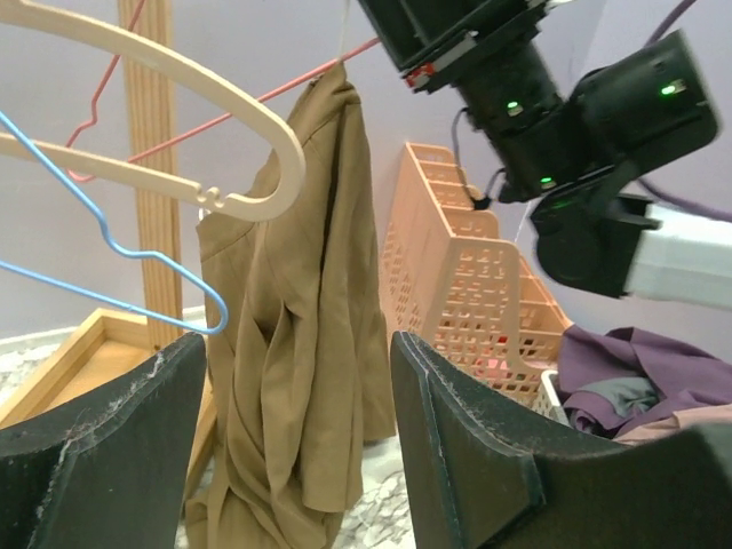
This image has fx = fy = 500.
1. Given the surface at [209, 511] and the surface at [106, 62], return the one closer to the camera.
surface at [209, 511]
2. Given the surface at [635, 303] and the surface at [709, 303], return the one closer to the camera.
surface at [709, 303]
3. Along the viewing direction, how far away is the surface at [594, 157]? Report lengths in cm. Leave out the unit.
33.3
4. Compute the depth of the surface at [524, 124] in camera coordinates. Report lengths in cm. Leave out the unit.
34.1
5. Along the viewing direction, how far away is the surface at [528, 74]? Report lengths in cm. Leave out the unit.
33.1
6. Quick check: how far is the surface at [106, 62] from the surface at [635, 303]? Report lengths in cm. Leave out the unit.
90.9
